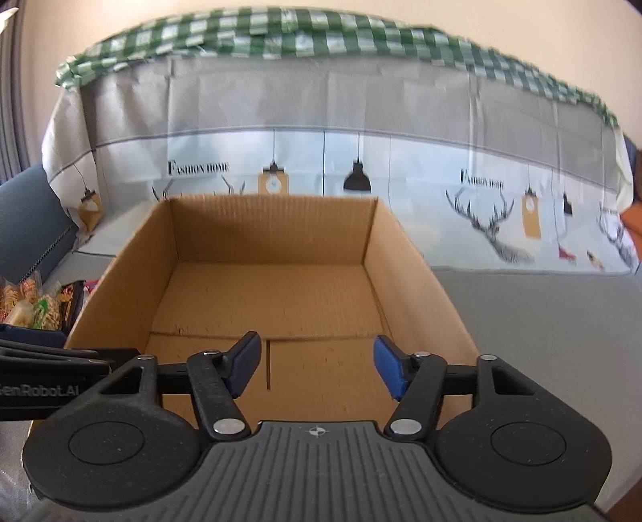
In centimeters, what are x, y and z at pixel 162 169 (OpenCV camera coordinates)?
(-31.3, -20.1, 51.8)

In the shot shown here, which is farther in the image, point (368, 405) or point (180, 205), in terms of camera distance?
point (180, 205)

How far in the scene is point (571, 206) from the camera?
2.012 ft

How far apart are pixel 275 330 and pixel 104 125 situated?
0.56m

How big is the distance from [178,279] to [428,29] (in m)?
0.70

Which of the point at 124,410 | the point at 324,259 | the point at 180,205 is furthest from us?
the point at 324,259

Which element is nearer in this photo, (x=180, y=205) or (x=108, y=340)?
(x=108, y=340)

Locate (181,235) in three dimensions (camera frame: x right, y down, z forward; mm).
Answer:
(-182, -46, 368)

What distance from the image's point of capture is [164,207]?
0.33m

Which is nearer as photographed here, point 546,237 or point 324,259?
point 324,259

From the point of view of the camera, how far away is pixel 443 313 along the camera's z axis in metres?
0.21

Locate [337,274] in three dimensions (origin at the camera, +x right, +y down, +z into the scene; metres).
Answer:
(0.026, 0.006, 0.403)

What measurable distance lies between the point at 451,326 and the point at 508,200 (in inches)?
22.74

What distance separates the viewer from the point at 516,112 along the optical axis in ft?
1.78

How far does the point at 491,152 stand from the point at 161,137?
720mm

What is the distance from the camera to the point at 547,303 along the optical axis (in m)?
0.42

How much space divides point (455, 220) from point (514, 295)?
0.736 feet

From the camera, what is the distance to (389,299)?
13.14 inches

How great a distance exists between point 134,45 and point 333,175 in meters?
0.52

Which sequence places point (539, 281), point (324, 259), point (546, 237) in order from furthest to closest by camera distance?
1. point (546, 237)
2. point (539, 281)
3. point (324, 259)

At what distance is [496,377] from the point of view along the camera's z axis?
0.08 metres

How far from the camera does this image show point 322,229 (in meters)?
0.38

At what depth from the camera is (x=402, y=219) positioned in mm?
580
